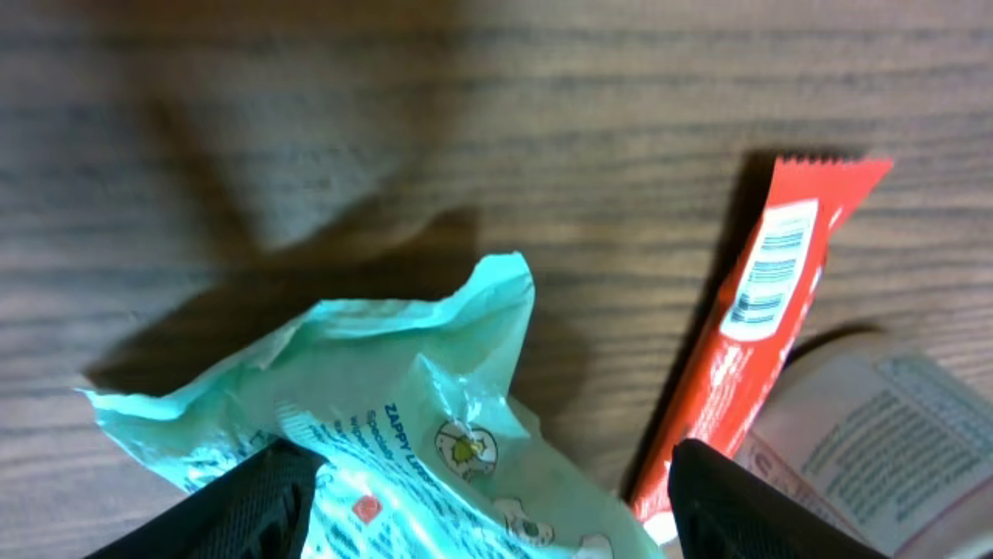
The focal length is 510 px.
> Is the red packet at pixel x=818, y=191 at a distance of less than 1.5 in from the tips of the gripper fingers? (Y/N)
N
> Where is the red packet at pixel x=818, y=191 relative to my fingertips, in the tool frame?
right: 2.7 in, up: 1.7 in, forward: 1.3 in
